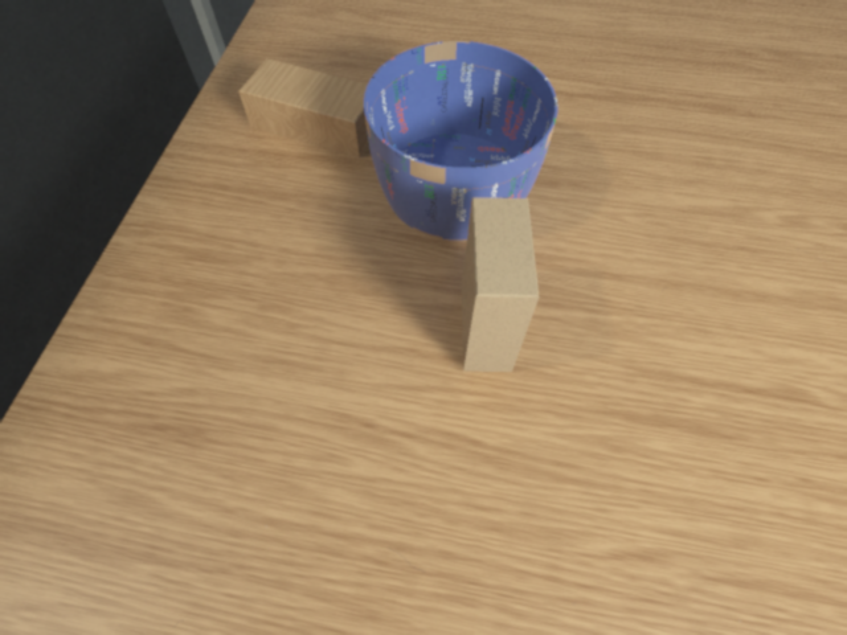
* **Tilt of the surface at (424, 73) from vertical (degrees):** 2
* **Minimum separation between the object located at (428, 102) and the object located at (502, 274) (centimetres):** 3.0
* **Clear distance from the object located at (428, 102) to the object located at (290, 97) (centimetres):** 2.0
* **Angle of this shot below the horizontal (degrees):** 60
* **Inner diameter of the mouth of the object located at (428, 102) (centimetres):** 11.7
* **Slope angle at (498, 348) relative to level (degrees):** 90
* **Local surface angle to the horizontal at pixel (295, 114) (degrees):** 89
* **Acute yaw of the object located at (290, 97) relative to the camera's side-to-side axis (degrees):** 21
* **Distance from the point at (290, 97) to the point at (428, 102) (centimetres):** 10.2
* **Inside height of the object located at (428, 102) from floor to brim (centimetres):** 7.1
